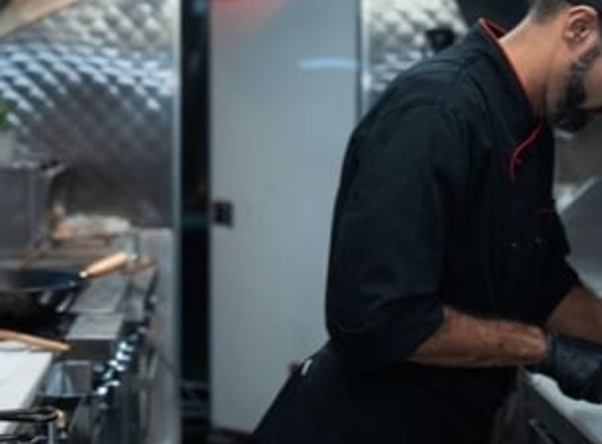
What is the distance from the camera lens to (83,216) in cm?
455

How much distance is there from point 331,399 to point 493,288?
0.31 metres

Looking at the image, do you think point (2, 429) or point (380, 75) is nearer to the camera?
point (2, 429)

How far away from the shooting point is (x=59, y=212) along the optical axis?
442 cm

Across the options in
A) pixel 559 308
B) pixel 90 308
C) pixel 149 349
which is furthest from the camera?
pixel 149 349

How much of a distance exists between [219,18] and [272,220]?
0.88 meters

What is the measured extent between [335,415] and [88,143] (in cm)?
293

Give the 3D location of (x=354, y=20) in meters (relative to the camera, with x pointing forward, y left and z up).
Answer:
(4.66, -0.22, 0.83)

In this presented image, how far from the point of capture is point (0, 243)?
3.77 m

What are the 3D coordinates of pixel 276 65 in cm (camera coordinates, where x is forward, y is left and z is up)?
(472, 10, 65)

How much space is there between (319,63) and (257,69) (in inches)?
10.4

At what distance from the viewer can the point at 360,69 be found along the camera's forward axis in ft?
15.3

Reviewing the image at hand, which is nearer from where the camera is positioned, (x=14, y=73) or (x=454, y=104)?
(x=454, y=104)

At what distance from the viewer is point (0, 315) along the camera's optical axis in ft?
8.32

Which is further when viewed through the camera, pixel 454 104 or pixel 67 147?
pixel 67 147

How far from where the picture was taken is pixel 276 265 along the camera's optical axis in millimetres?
4792

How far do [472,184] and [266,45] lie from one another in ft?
10.1

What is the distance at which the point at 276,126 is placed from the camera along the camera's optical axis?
15.5 feet

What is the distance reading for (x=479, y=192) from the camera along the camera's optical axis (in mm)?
1737

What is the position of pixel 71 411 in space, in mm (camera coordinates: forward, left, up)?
(2230, 460, -380)

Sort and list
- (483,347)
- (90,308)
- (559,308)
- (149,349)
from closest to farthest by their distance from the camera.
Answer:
(483,347)
(559,308)
(90,308)
(149,349)

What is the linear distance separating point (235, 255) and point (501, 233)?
3.09 meters

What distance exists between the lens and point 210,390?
4.89 metres
